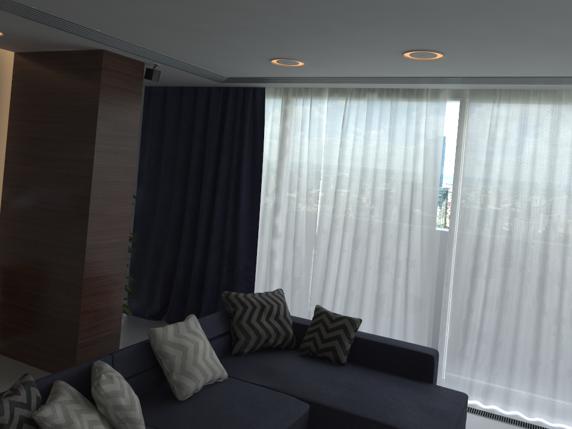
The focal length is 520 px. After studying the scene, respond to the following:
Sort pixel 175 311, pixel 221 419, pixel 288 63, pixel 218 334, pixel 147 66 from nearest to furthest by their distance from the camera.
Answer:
pixel 221 419 → pixel 288 63 → pixel 218 334 → pixel 147 66 → pixel 175 311

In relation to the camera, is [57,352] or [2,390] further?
[57,352]

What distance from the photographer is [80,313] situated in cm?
408

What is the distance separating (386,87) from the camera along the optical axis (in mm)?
4524

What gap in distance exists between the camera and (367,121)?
15.4 feet

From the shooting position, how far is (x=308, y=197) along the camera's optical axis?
5031mm

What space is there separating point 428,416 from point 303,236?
214 centimetres

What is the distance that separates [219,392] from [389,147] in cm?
249

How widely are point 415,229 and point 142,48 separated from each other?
2.71 meters

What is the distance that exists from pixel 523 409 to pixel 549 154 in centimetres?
201

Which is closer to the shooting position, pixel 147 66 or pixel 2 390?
pixel 2 390

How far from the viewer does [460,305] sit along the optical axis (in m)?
4.43

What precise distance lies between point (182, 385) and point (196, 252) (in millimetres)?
2375

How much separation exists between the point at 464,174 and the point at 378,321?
4.90 feet

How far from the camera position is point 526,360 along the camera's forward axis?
4.23 metres

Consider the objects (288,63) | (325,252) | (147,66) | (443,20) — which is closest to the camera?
(443,20)

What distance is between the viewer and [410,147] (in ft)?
15.1

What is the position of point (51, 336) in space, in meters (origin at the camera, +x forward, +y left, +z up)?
(4.22, 1.85, -0.96)

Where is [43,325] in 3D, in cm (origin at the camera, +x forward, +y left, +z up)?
(426, 193, -88)

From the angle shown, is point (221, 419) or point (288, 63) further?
point (288, 63)

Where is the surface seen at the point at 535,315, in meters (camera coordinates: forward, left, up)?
(4.15, -1.94, -0.78)

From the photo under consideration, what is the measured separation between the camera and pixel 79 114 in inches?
159

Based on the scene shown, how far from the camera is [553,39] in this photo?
2.65 meters
